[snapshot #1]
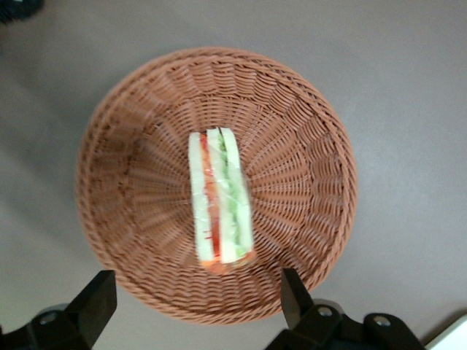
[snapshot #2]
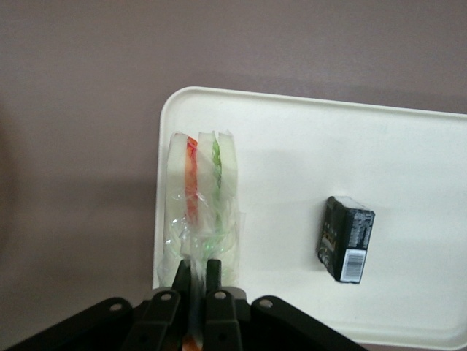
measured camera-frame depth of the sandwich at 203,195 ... 16 cm
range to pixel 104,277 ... 33 cm
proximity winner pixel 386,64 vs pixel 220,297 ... pixel 220,297
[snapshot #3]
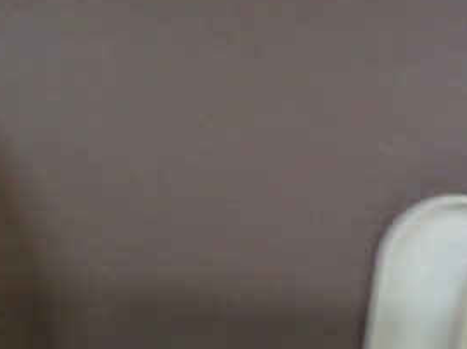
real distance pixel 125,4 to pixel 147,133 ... 6 cm
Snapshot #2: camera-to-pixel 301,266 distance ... 32 cm
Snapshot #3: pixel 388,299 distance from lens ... 29 cm
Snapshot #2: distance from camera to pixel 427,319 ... 34 cm
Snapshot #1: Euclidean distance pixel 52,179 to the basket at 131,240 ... 13 cm
